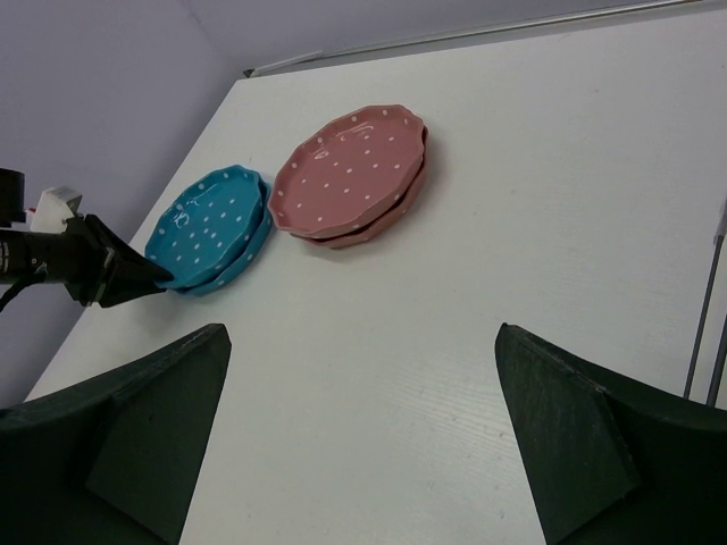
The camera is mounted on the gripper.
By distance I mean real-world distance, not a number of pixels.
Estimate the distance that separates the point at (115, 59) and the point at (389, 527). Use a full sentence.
The point at (389, 527) lies at a distance from the point at (115, 59) of about 78.9 cm.
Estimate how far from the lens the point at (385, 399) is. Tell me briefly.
The point at (385, 399) sits 37.6 cm from the camera.
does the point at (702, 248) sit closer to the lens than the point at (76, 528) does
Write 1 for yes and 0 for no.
0
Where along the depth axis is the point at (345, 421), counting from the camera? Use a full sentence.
Measured from the camera, the point at (345, 421) is 38.4 cm away.
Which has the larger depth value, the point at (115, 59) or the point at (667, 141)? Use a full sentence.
Of the point at (115, 59) and the point at (667, 141), the more remote from the camera is the point at (115, 59).
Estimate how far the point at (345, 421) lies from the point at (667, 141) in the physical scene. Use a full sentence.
The distance from the point at (667, 141) to the point at (345, 421) is 35.5 cm.
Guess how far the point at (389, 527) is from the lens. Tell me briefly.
The depth of the point at (389, 527) is 32.4 cm.
